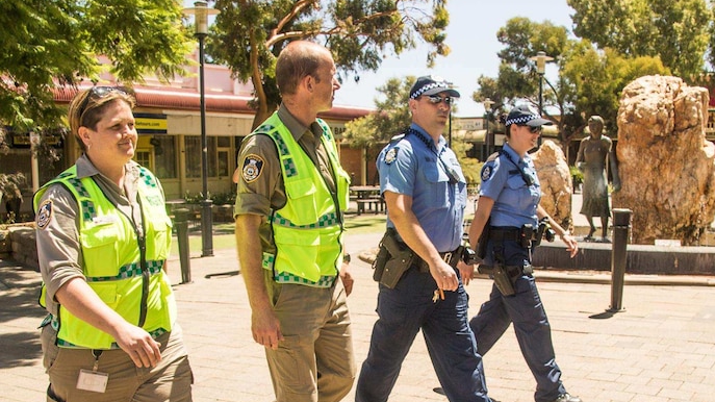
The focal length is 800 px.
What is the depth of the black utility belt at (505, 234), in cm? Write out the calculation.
Endpoints: (489, 232), (521, 234)
Real size: about 19.8 cm
Apparent size = sqrt((521 - 489)^2 + (234 - 232)^2) = 32 px
Distance = focal length * real size / apparent size = 800 * 19.8 / 32 = 495.0 cm
